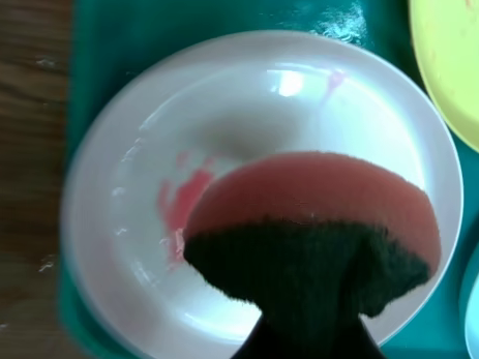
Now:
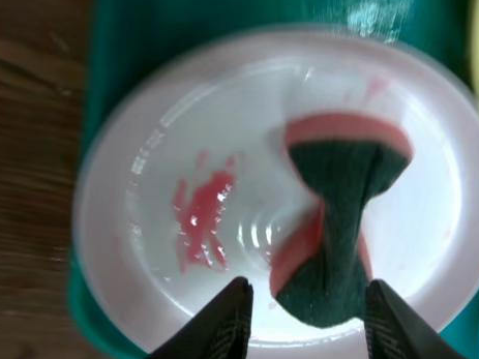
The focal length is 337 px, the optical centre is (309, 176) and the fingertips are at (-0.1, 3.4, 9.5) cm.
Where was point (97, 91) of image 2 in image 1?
[80, 101]
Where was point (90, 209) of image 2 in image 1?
[80, 210]
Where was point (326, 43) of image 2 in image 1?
[287, 44]
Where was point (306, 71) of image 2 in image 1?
[271, 71]
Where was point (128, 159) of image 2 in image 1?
[114, 163]
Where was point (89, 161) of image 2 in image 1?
[78, 165]
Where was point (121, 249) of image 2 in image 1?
[110, 251]
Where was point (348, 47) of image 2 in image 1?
[306, 47]
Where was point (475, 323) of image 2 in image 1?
[456, 294]
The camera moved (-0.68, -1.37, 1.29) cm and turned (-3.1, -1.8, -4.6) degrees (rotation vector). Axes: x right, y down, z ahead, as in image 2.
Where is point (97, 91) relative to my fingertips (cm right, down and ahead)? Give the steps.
In image 1: (80, 101)
Lens distortion: small
Corrected for the turn = (80, 101) rotated by (3.1, 1.8, 4.6) degrees = (99, 66)
Parallax in y = 66 - 91 = -25 px
Pixels from centre = 66 - 176 = -110 px
Depth = (focal length * move down - pixels from centre * move ahead) / parallax = (337 * (-1.37) - (-110) * 1.29) / (-25) = (-461.69 - (-141.9)) / (-25) = -319.79 / (-25) = 12.8 cm
Right of the camera = (x - centre x) * depth / focal length = (97 - 309) * 12.8 / 337 = -8.1 cm
Down from the camera = (y - centre y) * depth / focal length = (91 - 176) * 12.8 / 337 = -3.2 cm
From the fingertips = (right, down, depth) - fingertips = (-8.1, -3.2, 12.8) - (-0.1, 3.4, 9.5) = (-8.0, -6.6, 3.3) cm
If I closed now, would that point be between the fingertips? no
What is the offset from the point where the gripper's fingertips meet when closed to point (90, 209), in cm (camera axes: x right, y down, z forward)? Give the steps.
In image 1: (80, 210)
Lens distortion: small
Corrected for the turn = (80, 210) rotated by (3.1, 1.8, 4.6) degrees = (94, 174)
Parallax in y = 174 - 209 = -35 px
Pixels from centre = 174 - 176 = -2 px
Depth = (focal length * move down - pixels from centre * move ahead) / parallax = (337 * (-1.37) - (-2) * 1.29) / (-35) = (-461.69 - (-2.58)) / (-35) = -459.11 / (-35) = 13.1 cm
Right of the camera = (x - centre x) * depth / focal length = (90 - 309) * 13.1 / 337 = -8.5 cm
Down from the camera = (y - centre y) * depth / focal length = (209 - 176) * 13.1 / 337 = 1.3 cm
From the fingertips = (right, down, depth) - fingertips = (-8.5, 1.3, 13.1) - (-0.1, 3.4, 9.5) = (-8.4, -2.1, 3.6) cm
If I closed now, would that point be between the fingertips? no
